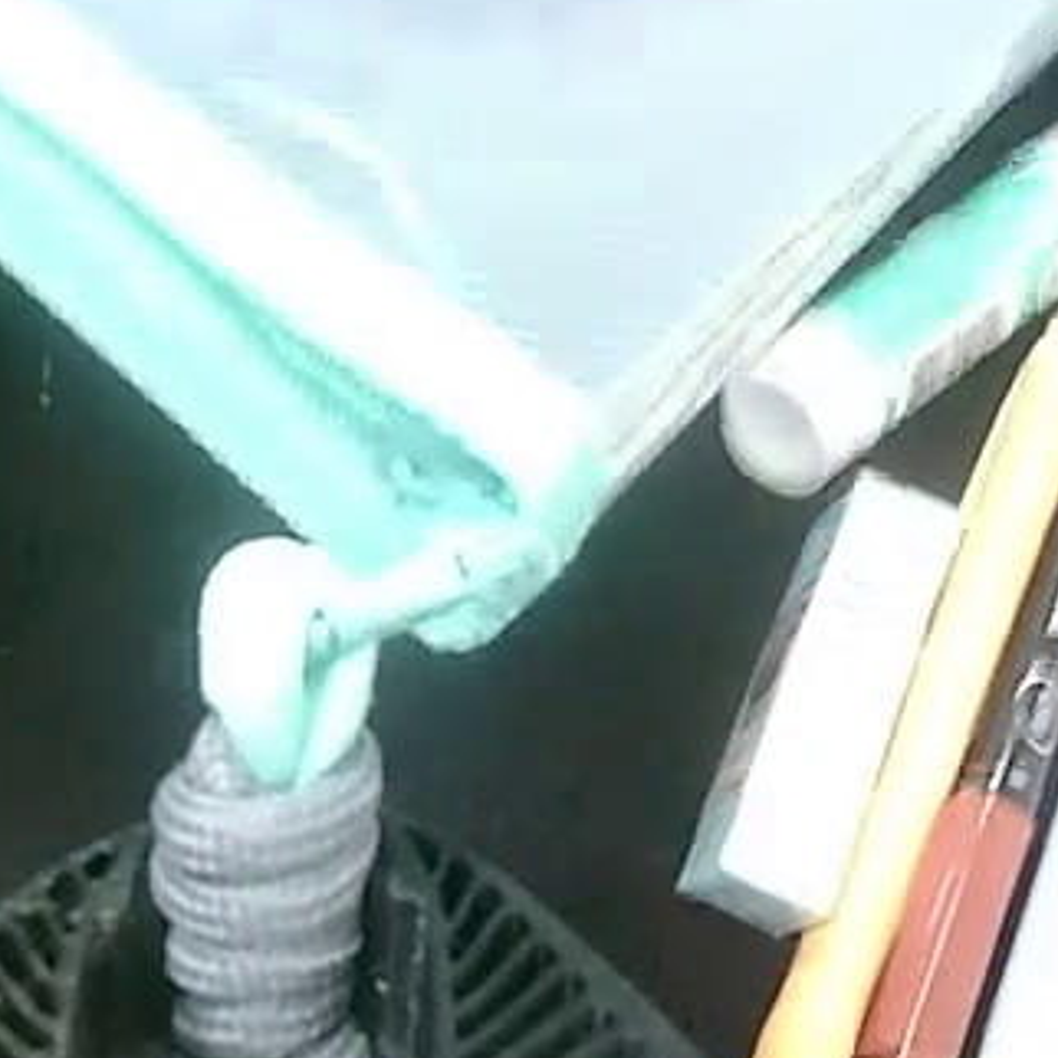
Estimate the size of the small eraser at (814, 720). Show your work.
Physical span ≈ 6.5 cm
Endpoints: (744, 923), (896, 485)
Span in pixels = √((896 − 744)² + (923 − 485)²) = 464 px
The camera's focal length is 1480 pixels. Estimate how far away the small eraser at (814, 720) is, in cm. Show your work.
Distance = focal length × physical span ÷ span in pixels = 1480 × 6.5 ÷ 464 = 20.7 cm
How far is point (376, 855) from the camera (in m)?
0.130
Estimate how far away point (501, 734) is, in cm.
19.7
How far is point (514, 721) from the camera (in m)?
0.198
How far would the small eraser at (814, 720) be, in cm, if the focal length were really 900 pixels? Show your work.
Distance = focal length × physical span ÷ span in pixels = 900 × 6.5 ÷ 464 = 12.6 cm
